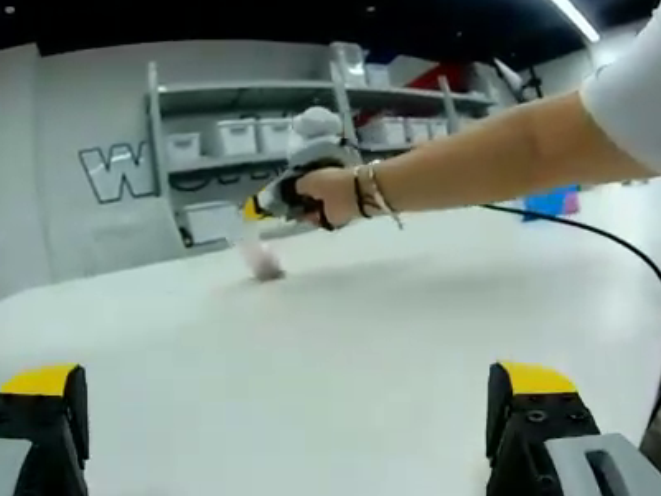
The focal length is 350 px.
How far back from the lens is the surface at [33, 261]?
Approximately 183.0 centimetres.

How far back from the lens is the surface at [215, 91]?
Approximately 222.9 centimetres.

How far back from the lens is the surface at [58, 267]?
Approximately 195.6 centimetres.

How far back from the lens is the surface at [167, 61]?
Approximately 249.1 centimetres.

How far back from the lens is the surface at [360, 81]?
Approximately 281.7 centimetres.

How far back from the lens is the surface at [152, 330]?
Approximately 36.6 centimetres.

